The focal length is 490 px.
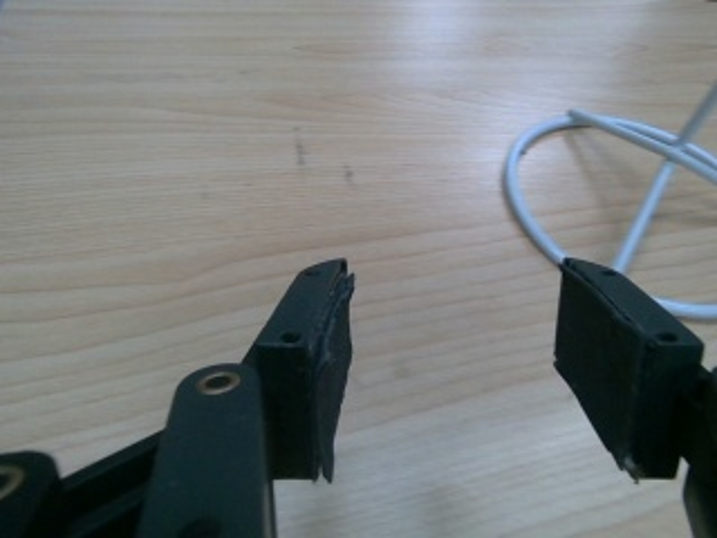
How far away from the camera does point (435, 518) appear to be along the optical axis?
137 millimetres

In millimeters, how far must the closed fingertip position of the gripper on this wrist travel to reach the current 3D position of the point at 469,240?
100

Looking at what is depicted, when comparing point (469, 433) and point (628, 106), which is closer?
point (469, 433)

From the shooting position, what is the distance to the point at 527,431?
153 millimetres

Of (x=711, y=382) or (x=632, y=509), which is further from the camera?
(x=632, y=509)

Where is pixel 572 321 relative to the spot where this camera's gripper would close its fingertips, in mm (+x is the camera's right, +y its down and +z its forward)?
(22, 8, -18)

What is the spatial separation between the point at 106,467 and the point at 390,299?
128 mm

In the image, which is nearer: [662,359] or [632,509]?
[662,359]

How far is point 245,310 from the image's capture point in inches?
7.02

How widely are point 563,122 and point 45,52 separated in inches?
11.15

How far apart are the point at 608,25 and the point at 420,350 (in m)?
0.331

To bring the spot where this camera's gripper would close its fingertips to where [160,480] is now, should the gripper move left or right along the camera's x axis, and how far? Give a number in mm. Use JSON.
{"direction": "left", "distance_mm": 41}

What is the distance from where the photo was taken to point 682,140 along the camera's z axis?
20.4 centimetres

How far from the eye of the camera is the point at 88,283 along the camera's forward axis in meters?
0.183

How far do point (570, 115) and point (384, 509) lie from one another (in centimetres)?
22.7

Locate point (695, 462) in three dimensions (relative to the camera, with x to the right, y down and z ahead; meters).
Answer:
(0.048, 0.028, 0.064)

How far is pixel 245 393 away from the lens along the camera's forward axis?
6.7cm

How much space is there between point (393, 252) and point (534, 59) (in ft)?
0.660

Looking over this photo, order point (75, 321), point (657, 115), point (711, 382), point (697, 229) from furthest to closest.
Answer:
point (657, 115)
point (697, 229)
point (75, 321)
point (711, 382)

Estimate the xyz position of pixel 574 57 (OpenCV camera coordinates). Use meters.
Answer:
(0.148, -0.145, 0.319)

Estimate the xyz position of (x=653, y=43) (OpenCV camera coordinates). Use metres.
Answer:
(0.221, -0.169, 0.343)

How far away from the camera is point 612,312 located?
7.7cm

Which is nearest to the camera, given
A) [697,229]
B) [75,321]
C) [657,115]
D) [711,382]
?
[711,382]

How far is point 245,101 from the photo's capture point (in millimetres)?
259

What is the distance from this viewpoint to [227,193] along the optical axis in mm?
215

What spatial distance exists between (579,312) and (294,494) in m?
0.096

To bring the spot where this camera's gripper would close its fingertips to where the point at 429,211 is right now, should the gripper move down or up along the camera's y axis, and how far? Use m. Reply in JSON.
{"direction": "up", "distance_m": 0.027}
